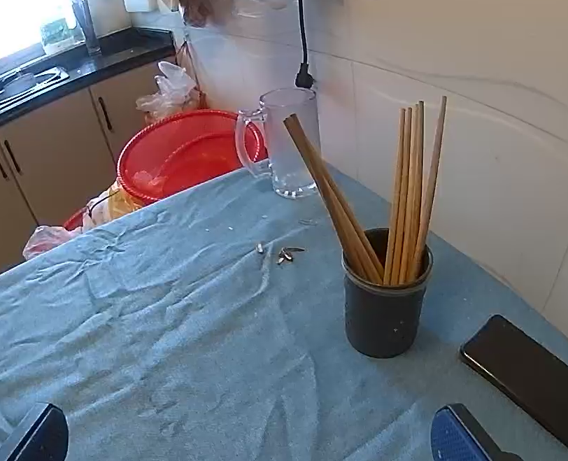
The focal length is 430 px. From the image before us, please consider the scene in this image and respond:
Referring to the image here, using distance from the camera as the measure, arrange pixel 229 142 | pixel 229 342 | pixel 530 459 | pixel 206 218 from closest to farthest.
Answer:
pixel 530 459 → pixel 229 342 → pixel 206 218 → pixel 229 142

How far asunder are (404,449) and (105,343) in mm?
336

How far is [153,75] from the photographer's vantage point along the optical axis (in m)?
1.449

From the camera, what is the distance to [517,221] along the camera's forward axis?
0.549 metres

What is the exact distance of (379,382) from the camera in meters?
0.379

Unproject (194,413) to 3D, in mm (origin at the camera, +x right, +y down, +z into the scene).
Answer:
(-82, 169, 367)

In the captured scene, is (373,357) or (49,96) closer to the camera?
(373,357)

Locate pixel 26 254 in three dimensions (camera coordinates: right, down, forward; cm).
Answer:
(-60.5, 4.4, 88.4)

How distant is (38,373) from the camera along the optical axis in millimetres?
413

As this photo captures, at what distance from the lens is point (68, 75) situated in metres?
1.366

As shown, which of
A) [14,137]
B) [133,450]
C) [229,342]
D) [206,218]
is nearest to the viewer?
[133,450]

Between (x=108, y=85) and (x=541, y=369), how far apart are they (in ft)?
4.875

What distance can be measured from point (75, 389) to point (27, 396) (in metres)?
0.063

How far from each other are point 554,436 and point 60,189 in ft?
5.251

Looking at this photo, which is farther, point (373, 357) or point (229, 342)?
point (229, 342)

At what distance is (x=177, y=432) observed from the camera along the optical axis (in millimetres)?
351

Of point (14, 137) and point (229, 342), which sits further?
point (14, 137)

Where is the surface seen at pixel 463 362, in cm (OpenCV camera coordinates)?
(18.0, 12.5, 38.5)

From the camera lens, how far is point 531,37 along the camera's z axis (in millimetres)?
412

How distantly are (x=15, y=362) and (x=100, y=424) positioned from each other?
16.3 centimetres

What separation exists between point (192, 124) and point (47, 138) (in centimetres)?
64.8

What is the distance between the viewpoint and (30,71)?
1580 mm

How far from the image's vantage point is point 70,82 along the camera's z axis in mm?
1295
